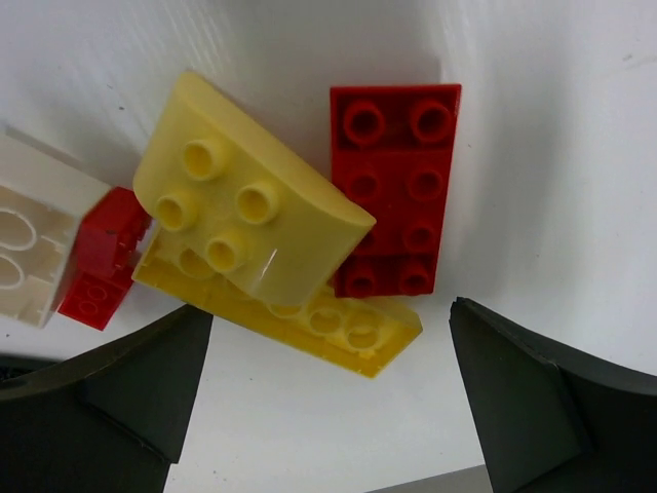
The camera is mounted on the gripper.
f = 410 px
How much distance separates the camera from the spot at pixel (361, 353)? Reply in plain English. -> The distance between the lens and the spot at pixel (361, 353) is 6 inches.
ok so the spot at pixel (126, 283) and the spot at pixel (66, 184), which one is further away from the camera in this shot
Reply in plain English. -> In terms of distance to the camera, between the spot at pixel (126, 283) and the spot at pixel (66, 184) the larger belongs to the spot at pixel (126, 283).
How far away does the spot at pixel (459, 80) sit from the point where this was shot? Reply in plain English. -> Relative to the camera, the spot at pixel (459, 80) sits at a depth of 4 inches.
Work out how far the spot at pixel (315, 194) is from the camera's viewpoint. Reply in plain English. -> Seen from the camera, the spot at pixel (315, 194) lies at a depth of 4 inches.
